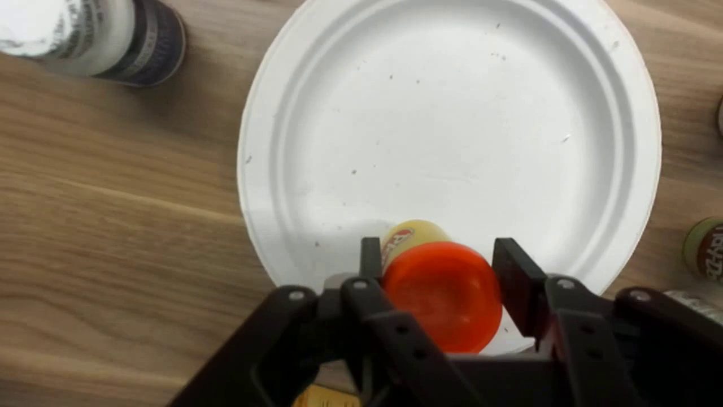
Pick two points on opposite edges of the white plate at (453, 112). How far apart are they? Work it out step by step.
Physical span ≈ 21.5 cm
Opposite edges: (240, 142), (660, 147)
Apparent span = √((660 - 240)² + (147 - 142)²) = 420 px
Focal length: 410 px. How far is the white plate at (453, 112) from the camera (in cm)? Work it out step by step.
Distance from the camera = focal length × physical span / apparent span = 410 × 21.5 / 420 = 21.0 cm
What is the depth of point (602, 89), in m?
0.210
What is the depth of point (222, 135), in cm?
22.2
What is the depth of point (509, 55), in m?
0.218
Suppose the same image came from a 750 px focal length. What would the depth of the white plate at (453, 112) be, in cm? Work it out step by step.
Distance from the camera = focal length × physical span / apparent span = 750 × 21.5 / 420 = 38.4 cm
